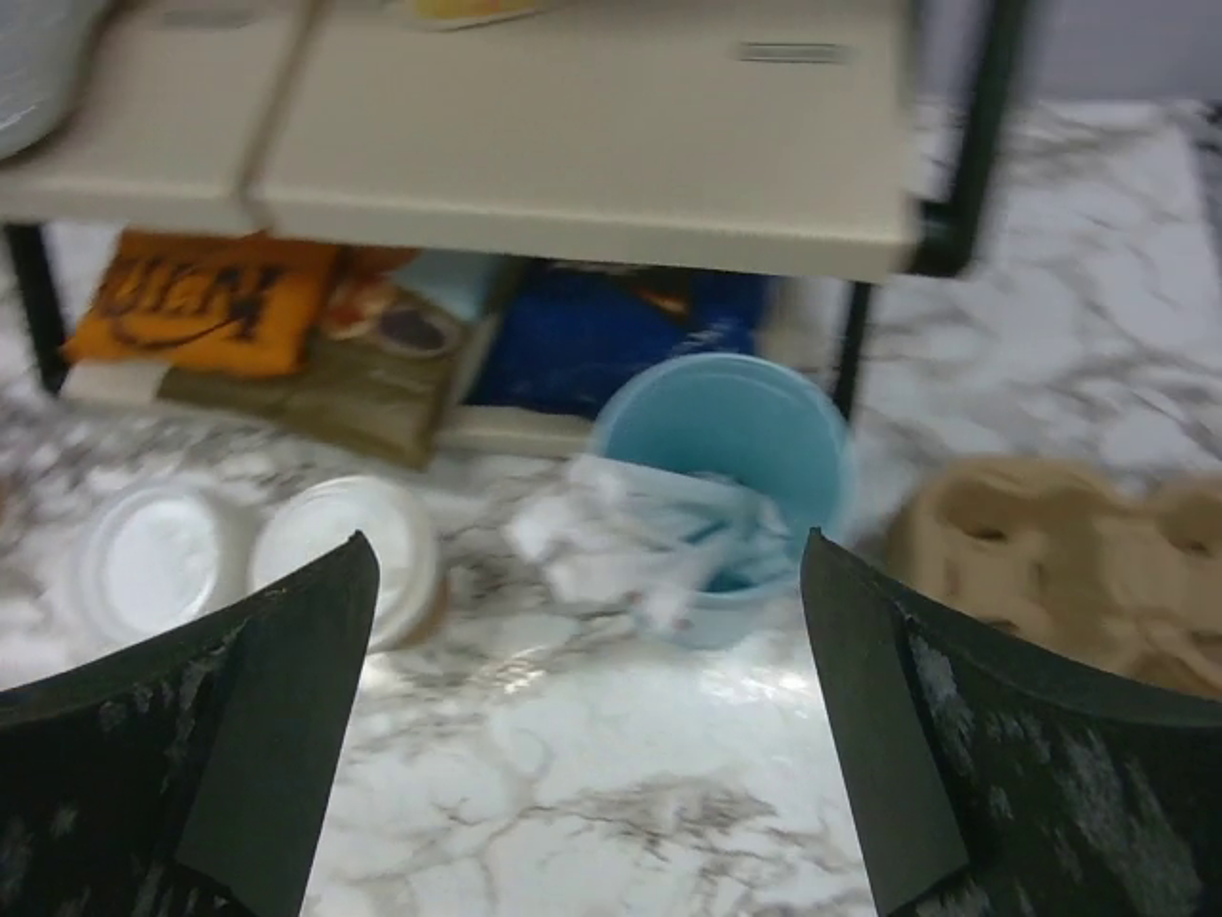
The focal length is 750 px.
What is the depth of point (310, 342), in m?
0.45
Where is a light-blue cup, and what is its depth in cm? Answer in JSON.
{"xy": [732, 415], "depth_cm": 35.3}
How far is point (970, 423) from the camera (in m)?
0.47
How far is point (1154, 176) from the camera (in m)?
0.53
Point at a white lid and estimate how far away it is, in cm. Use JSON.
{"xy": [155, 568], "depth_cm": 41.5}
